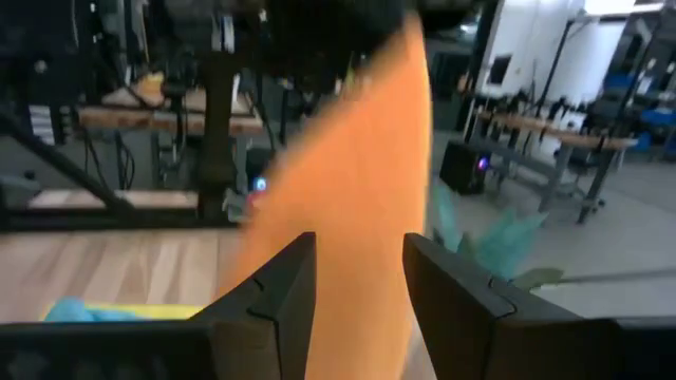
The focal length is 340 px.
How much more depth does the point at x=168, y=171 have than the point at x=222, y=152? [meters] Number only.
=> 1.55
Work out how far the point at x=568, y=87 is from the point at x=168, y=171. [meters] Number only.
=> 4.35
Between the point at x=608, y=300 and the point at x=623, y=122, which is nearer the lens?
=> point at x=608, y=300
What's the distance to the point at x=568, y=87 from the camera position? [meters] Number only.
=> 4.00
